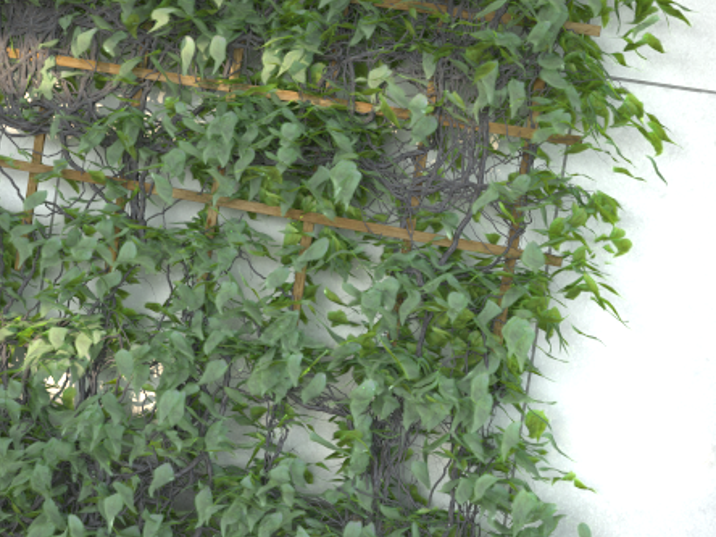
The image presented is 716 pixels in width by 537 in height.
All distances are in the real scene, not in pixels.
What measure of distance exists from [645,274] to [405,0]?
70cm

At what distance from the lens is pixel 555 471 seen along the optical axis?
2828 millimetres

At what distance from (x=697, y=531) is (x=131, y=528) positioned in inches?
43.6

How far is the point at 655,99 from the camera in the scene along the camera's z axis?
2.74 meters

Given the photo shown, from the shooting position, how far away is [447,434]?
2.69 metres

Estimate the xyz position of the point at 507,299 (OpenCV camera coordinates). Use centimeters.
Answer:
(28, 6, 268)

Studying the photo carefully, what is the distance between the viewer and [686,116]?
107 inches

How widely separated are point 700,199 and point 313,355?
0.81 metres

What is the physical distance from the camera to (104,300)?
2.86m

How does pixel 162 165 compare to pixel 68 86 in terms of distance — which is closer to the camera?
pixel 162 165

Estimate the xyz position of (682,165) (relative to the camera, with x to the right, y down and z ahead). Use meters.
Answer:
(0.62, -0.20, 2.74)

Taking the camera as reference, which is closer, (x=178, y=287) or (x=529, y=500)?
(x=529, y=500)

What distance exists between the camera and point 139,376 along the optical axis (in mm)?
2774

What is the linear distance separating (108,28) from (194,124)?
31 centimetres

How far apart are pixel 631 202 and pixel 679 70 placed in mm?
269

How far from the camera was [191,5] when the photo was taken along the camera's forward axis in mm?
2760

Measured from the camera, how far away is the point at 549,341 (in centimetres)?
268

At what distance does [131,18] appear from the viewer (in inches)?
110

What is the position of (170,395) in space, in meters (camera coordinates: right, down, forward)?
(-0.36, 0.25, 2.79)

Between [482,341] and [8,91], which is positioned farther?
[8,91]

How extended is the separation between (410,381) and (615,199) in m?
0.51
